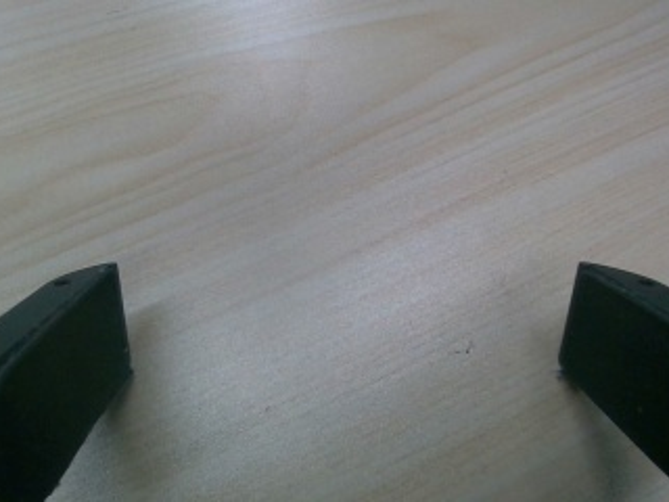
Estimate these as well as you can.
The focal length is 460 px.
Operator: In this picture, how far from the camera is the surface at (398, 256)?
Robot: It's 0.117 metres away.
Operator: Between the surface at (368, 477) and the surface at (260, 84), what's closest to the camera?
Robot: It looks like the surface at (368, 477) is nearer.
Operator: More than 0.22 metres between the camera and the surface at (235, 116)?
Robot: No
